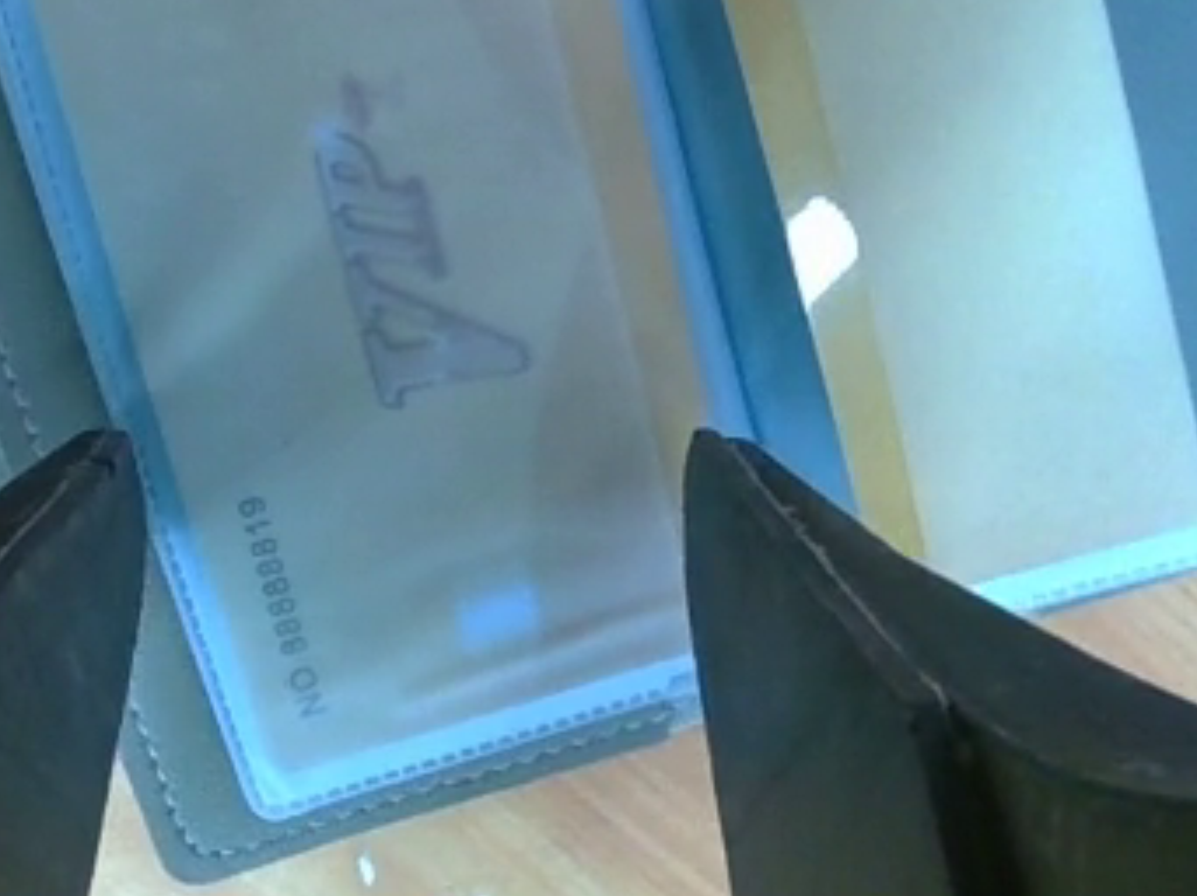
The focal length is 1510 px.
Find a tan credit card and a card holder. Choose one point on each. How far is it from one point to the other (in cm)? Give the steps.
Tan credit card: at (337, 113), depth ~ 14.4 cm
Card holder: at (894, 253), depth ~ 14.8 cm
Gap across the image ~ 5.6 cm
Depth gap = 14.8 - 14.4 = 0.4 cm
Straight-line distance = sqrt(gap across the image**2 + depth gap**2) = sqrt(5.6**2 + 0.4**2) = 5.6 cm
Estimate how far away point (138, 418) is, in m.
0.15
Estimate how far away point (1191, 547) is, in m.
0.15
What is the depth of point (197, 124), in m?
0.14
